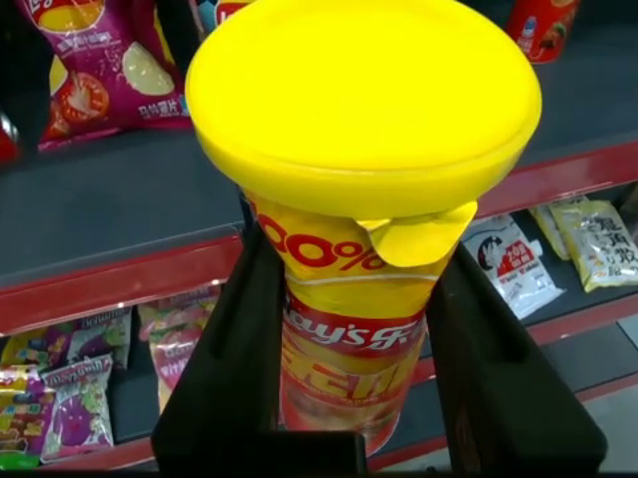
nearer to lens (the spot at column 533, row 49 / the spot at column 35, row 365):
spot at column 533, row 49
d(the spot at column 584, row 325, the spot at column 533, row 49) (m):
0.521
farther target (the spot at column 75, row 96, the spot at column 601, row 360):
spot at column 601, row 360
